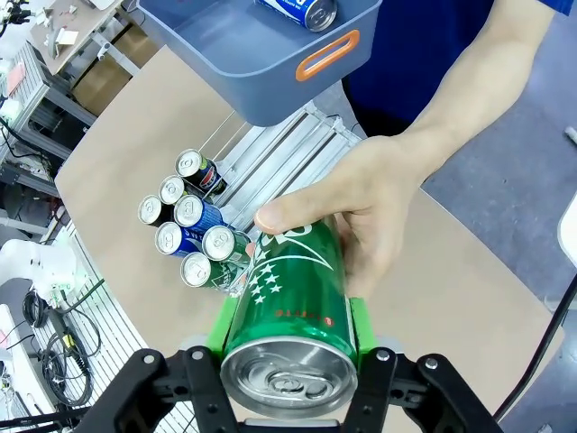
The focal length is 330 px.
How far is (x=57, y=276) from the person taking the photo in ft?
2.62

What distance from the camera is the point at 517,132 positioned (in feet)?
4.35

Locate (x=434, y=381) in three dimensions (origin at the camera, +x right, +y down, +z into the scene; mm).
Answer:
(47, 50, 89)

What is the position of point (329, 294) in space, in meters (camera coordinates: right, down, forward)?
(0.016, 0.026, 0.120)

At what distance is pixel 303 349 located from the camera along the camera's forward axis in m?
0.10

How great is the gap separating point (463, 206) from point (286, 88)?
4.317 feet

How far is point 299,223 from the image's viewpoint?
0.17 meters

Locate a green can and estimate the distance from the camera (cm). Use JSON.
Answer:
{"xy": [293, 290], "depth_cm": 11.7}

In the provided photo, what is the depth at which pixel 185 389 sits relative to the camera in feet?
0.33

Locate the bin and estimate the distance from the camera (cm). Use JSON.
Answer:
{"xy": [216, 41], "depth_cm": 38.8}

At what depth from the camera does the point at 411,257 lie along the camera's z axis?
1.730 feet

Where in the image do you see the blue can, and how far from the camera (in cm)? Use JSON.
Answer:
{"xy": [302, 10], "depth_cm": 33.0}

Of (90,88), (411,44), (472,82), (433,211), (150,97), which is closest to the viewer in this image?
(472,82)

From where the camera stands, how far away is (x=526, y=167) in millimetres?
1287

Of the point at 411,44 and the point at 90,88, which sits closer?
the point at 411,44

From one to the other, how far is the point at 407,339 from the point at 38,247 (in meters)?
0.96

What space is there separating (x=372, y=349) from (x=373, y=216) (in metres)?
0.12

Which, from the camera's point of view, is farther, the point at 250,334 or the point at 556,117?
the point at 556,117

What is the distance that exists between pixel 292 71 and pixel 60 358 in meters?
1.10

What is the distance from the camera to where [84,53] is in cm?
169.2
